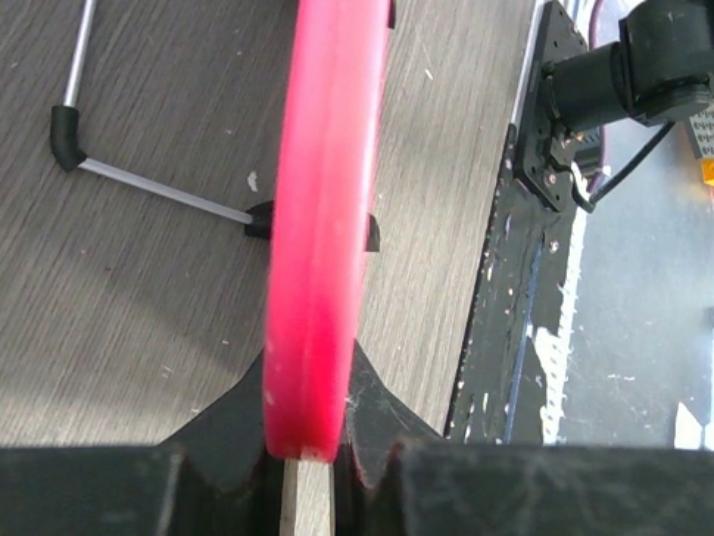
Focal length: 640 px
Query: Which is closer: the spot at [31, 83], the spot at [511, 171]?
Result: the spot at [31, 83]
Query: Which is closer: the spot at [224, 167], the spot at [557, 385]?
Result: the spot at [224, 167]
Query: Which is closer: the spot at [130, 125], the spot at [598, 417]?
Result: the spot at [130, 125]
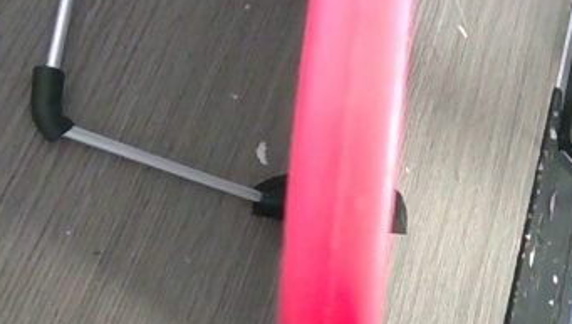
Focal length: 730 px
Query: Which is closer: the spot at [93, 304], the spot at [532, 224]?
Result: the spot at [93, 304]
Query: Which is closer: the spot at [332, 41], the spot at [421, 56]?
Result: the spot at [332, 41]
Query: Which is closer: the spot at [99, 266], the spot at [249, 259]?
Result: the spot at [99, 266]
